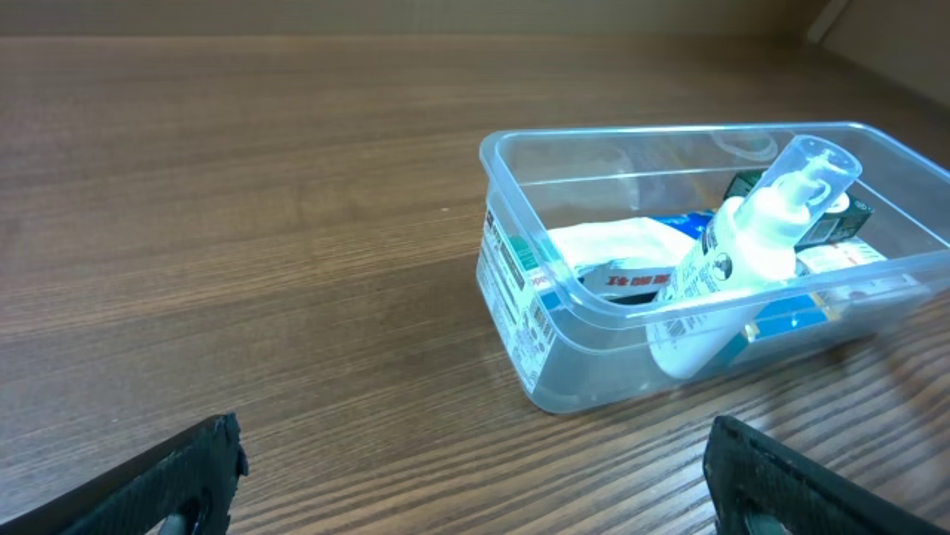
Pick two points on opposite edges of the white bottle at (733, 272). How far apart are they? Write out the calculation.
Real size ≈ 12.5 cm
Edge pixels: (662, 368), (831, 143)
Size in pixels = √((831 − 662)² + (368 − 143)²) = 281 px
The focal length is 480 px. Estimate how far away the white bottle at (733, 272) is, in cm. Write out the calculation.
Distance from the camera = focal length × real size ÷ size in pixels = 480 × 12.5 ÷ 281 = 21.4 cm
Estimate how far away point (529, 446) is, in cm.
24.2
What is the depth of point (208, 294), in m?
0.276
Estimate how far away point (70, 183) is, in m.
0.324
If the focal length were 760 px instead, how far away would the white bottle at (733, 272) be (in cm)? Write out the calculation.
Distance from the camera = focal length × real size ÷ size in pixels = 760 × 12.5 ÷ 281 = 33.8 cm
